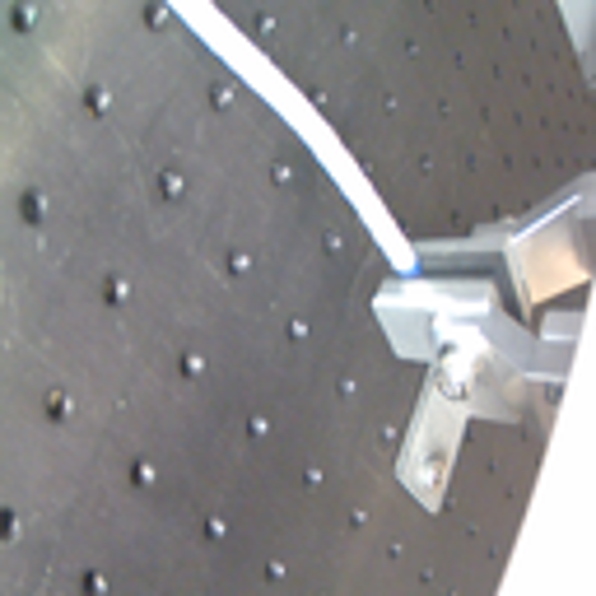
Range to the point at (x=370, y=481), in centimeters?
The point at (x=370, y=481) sits about 16.3 cm away.
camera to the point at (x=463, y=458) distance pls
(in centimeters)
The depth is 19.8 cm.
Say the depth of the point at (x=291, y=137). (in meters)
0.143 m.
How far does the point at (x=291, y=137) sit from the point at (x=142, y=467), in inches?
Straight line: 3.2 in.
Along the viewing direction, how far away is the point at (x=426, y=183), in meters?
Somewhere near 0.182 m.
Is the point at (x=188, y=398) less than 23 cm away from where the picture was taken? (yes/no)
yes
